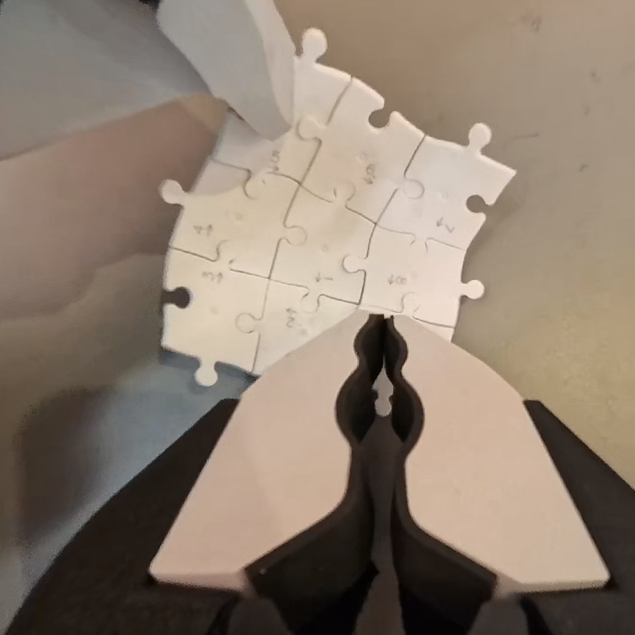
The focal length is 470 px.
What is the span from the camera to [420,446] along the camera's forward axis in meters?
0.080

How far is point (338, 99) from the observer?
122 millimetres

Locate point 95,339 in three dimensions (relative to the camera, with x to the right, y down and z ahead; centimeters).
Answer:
(-6.6, 0.8, 15.6)

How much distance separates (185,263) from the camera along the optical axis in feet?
0.431

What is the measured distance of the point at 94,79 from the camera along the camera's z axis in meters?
0.085

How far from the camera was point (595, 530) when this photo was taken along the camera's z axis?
0.062m

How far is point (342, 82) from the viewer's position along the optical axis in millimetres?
119

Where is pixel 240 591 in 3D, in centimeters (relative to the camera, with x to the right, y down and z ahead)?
(-1.0, 3.6, 6.1)

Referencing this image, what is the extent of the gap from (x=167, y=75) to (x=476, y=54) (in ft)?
0.383

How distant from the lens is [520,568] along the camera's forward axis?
58mm

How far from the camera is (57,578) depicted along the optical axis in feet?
0.213

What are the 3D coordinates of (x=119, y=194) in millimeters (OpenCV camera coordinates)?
(-60, -37, 164)

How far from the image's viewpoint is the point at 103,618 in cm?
5.9

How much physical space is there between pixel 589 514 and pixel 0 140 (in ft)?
0.364
